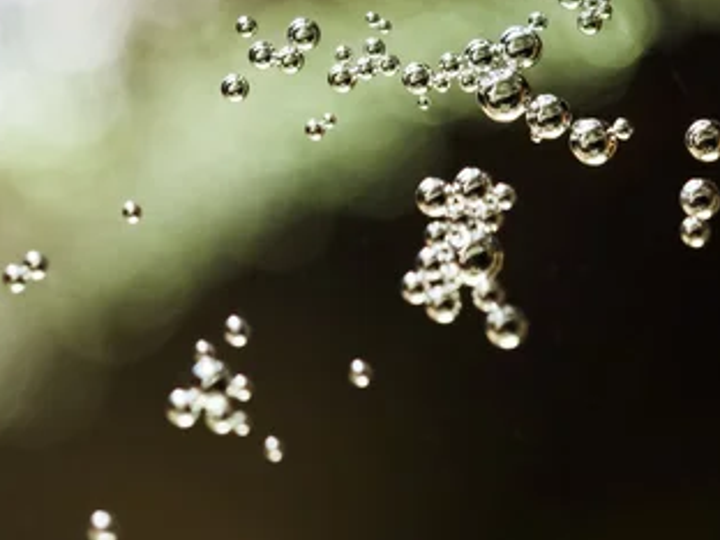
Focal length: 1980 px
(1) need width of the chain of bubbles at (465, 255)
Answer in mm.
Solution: 7mm
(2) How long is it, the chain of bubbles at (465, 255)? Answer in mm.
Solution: 12mm
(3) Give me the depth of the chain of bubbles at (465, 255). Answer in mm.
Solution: 138mm
